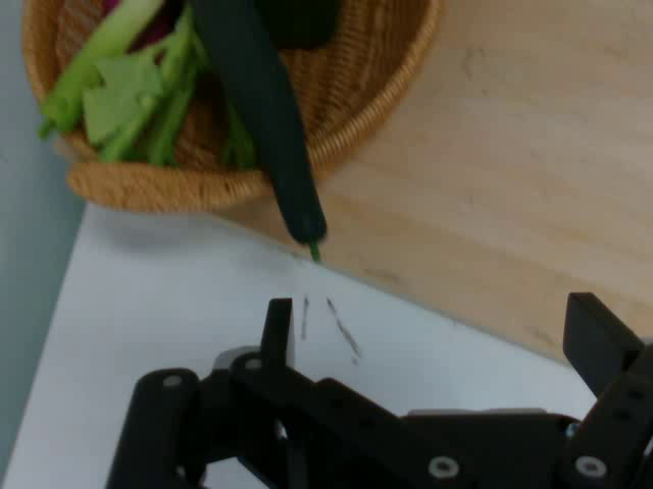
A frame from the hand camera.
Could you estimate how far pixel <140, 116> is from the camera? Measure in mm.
341
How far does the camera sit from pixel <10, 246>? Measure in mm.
573
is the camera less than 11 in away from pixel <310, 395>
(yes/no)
Yes.
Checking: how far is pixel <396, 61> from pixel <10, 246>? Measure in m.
0.398
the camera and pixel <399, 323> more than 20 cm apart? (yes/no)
Yes.
